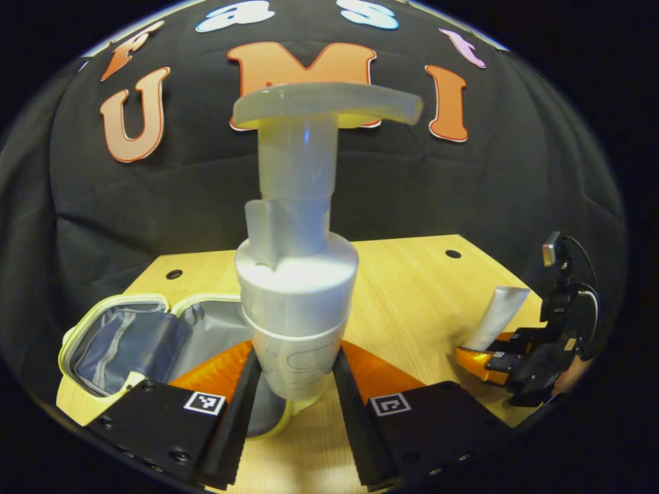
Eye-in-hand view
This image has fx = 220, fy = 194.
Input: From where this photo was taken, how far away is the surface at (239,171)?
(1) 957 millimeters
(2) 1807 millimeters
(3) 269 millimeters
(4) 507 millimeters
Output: 4
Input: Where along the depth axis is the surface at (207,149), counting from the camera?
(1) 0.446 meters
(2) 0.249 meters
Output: 1
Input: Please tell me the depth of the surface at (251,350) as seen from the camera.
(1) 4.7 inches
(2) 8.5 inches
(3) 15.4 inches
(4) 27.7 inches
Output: 1
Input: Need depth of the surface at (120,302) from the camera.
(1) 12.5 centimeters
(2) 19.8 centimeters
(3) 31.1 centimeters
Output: 3
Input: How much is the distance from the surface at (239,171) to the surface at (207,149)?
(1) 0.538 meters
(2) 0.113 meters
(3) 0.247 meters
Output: 2
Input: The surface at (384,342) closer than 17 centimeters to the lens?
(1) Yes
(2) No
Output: 2
